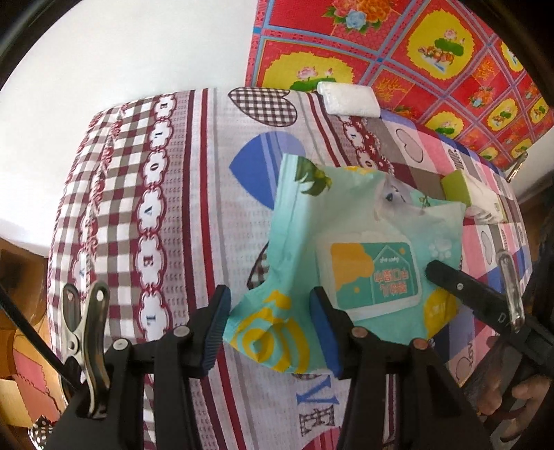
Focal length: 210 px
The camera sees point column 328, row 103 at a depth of 20.1 cm.
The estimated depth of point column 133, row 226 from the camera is 13.5 cm.
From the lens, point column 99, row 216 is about 13.1 cm away.
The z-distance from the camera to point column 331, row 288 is 12.8 cm.
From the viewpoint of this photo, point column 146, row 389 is 9.9 cm away.
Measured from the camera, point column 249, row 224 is 15.1 cm away.
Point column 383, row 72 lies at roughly 17.8 cm from the camera.
